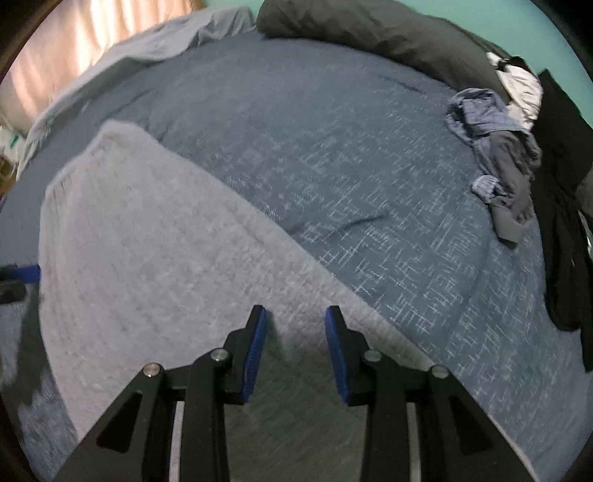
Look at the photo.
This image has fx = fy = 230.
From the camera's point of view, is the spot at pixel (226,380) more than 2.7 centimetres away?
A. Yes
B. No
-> A
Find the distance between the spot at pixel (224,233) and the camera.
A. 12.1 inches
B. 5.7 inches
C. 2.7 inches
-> B
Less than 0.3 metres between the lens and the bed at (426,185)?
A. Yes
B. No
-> A
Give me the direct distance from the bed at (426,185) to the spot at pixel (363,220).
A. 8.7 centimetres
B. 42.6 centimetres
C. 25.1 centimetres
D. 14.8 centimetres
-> A
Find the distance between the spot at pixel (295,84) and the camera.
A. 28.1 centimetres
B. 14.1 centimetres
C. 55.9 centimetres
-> A
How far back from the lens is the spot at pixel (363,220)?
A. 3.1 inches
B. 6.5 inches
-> B
